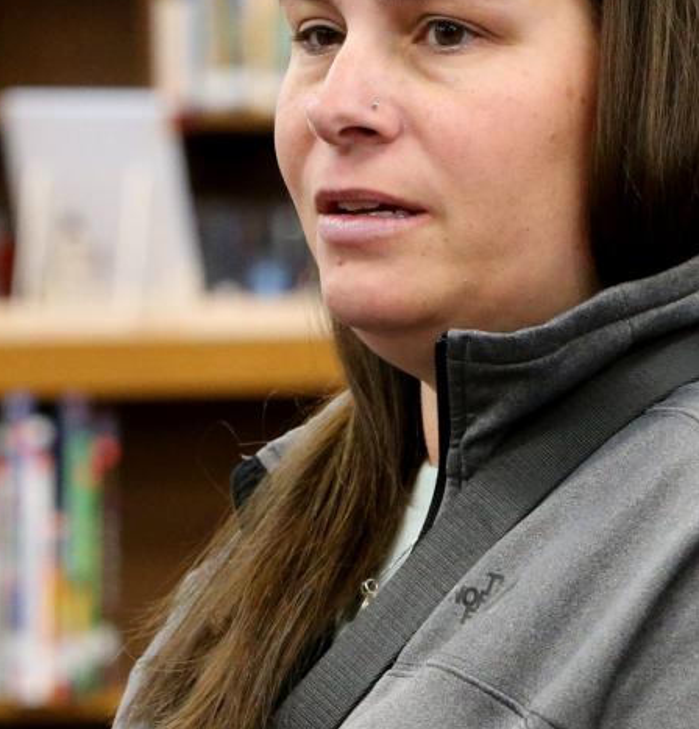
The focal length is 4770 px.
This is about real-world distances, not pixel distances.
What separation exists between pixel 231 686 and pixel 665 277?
0.32 meters

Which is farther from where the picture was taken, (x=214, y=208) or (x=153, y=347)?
(x=214, y=208)

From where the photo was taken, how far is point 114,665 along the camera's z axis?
5.90m

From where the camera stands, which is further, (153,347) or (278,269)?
(278,269)

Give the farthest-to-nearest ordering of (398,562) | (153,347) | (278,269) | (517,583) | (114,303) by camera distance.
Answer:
(278,269)
(114,303)
(153,347)
(398,562)
(517,583)

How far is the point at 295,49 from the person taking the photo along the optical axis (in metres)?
2.29

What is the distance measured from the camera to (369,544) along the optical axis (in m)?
2.44

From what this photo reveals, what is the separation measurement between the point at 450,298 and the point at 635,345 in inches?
3.6

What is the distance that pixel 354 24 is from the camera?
2.13 meters

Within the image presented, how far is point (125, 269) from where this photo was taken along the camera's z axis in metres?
7.14

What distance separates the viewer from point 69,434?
577 cm

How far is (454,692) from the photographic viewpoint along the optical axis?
1961 millimetres

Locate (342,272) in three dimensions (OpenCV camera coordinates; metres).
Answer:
(0.00, -0.04, 2.16)

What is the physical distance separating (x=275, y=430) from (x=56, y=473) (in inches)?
12.7

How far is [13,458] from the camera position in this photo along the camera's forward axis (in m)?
5.67

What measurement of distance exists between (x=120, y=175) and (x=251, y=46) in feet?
11.8

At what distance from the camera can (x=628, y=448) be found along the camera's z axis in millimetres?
2018

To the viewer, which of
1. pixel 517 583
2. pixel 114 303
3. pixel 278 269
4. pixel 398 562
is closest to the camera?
pixel 517 583

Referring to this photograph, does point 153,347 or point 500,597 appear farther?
point 153,347

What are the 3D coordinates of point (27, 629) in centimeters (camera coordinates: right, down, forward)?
(-39, 32, 572)

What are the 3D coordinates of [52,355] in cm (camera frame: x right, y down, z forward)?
(-34, -1, 546)

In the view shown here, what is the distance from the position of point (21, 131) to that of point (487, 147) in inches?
203

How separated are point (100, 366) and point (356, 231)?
335 centimetres
